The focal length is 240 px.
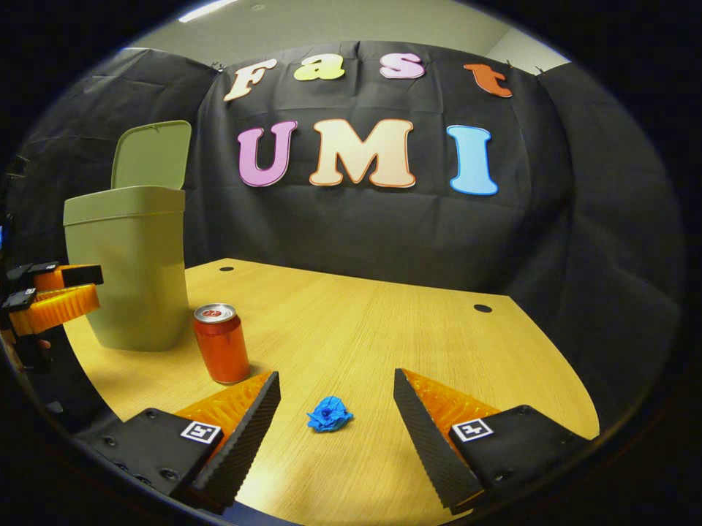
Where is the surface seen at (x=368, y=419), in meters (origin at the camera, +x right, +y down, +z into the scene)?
(0.023, 0.187, 0.204)

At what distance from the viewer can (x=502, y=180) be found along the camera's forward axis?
601mm

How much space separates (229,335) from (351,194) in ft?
2.11

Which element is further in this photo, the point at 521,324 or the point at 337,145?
the point at 337,145

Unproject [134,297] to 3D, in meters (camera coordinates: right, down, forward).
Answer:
(-0.307, 0.045, 0.233)

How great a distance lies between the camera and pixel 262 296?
1.849 feet

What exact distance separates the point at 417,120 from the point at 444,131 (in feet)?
0.32

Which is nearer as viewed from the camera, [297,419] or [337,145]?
[297,419]

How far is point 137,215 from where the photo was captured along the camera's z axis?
0.710 feet

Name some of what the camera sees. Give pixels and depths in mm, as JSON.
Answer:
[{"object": "light wooden table", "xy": [382, 329], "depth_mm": 433}, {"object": "olive-green plastic bin", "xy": [133, 277], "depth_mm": 229}, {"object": "small crumpled blue paper", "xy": [329, 414], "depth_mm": 188}]

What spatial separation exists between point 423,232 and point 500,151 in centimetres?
42.3

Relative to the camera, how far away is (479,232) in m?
0.66

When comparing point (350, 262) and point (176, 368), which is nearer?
point (176, 368)

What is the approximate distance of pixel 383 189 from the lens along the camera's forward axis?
0.72m

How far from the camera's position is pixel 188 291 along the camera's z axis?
54.5 cm

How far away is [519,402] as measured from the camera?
0.678 ft

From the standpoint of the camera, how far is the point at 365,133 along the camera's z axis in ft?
2.30

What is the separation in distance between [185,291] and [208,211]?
760 millimetres
